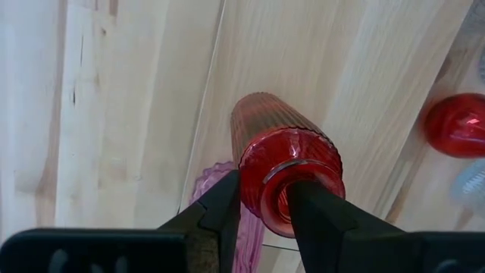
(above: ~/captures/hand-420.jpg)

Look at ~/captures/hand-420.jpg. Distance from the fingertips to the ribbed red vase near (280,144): 1.9 centimetres.
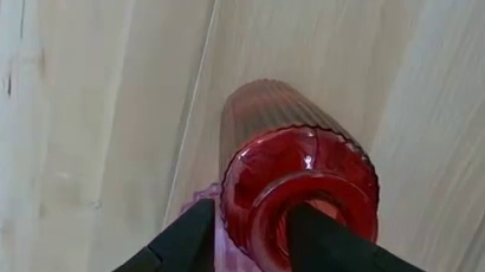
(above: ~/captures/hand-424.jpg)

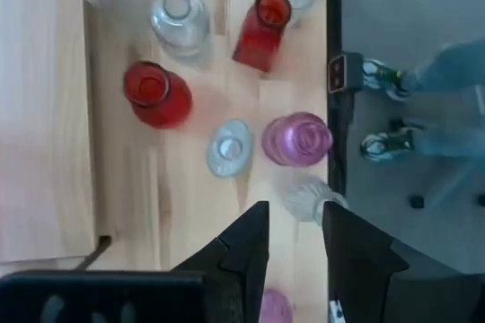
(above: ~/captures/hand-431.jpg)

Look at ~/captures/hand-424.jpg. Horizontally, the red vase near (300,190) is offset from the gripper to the right.
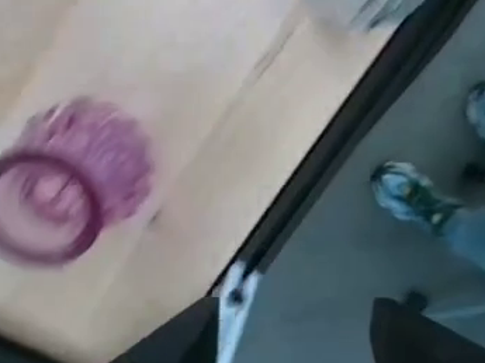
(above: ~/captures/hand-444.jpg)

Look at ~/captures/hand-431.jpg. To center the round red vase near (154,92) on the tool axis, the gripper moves 12.2 centimetres left and 2.5 centimetres up.
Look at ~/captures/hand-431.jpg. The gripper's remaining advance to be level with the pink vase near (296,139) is 19.4 centimetres.
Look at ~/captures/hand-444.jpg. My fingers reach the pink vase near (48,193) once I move 7.6 centimetres left, 2.0 centimetres up and 4.0 centimetres forward.
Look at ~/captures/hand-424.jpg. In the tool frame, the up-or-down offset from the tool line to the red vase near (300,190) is 1.1 centimetres up.
